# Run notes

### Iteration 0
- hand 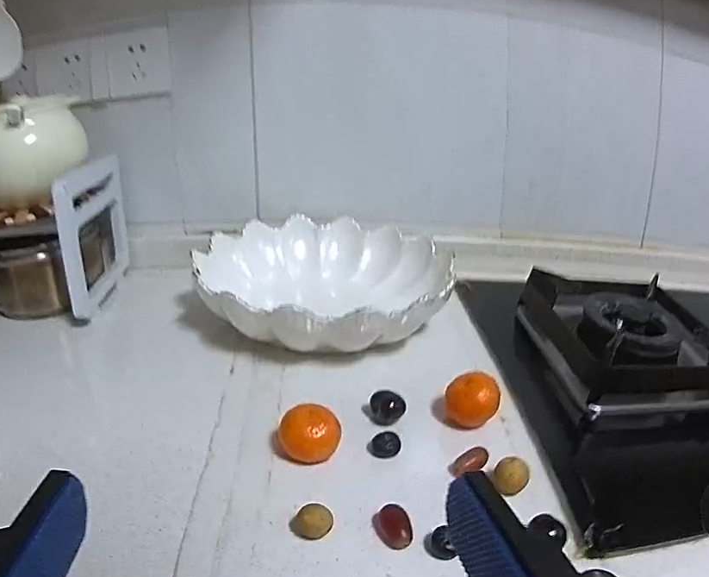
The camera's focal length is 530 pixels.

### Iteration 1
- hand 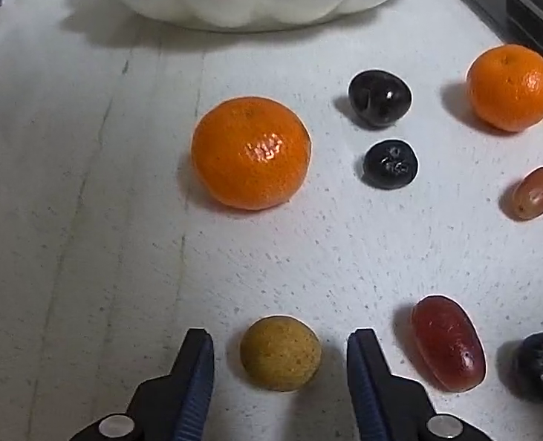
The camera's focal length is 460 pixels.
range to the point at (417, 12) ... 30.4cm

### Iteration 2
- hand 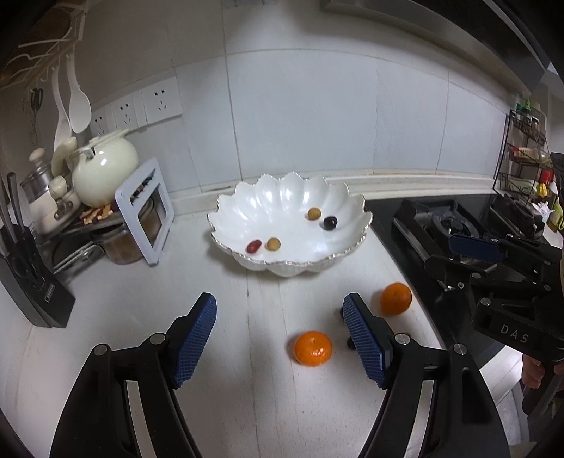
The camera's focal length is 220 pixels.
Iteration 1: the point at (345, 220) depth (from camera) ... 17.4cm
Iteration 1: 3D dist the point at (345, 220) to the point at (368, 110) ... 5.9cm
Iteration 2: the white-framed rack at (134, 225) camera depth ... 30.2cm
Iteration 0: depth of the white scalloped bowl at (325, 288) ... 64.3cm
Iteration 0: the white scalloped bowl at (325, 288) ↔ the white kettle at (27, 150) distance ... 39.0cm
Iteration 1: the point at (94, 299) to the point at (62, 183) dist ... 6.9cm
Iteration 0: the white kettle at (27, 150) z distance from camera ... 49.5cm
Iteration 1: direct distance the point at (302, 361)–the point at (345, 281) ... 4.2cm
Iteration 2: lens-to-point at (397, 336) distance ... 7.4cm
